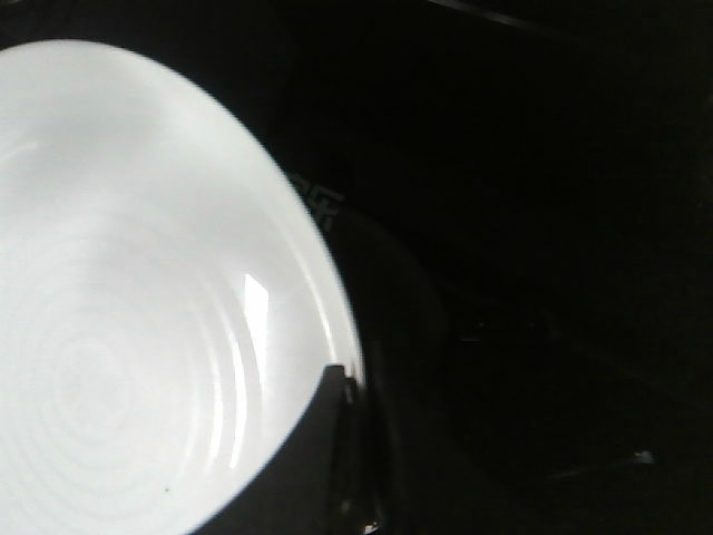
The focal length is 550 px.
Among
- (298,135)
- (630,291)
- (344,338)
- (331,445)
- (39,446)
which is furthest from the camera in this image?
(298,135)

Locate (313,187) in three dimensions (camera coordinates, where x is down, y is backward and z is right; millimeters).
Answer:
(-25, -206, -15)

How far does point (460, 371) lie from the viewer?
0.188 metres

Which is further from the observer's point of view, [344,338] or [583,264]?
[583,264]

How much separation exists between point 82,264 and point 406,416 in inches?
4.54

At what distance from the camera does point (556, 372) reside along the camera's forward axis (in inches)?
7.12

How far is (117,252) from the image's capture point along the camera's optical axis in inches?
6.27

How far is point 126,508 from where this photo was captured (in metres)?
0.150

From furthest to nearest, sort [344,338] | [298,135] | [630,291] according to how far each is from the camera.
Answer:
[298,135] → [630,291] → [344,338]

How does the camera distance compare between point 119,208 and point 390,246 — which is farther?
point 390,246

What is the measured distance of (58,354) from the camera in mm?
160

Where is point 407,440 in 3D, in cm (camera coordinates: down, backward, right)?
(2.8, -8.2, 0.8)

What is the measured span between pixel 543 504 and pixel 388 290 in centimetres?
8.4

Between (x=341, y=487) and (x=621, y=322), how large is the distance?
0.139m

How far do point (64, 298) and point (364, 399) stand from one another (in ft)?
0.349

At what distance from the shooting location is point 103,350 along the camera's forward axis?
15.7 centimetres

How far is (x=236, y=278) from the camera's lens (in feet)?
0.495

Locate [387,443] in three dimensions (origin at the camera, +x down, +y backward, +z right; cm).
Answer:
(2.8, -8.2, 0.5)

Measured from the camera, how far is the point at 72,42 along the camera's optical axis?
5.72 inches

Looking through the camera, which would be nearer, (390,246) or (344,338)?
(344,338)

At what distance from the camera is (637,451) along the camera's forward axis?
0.172 m
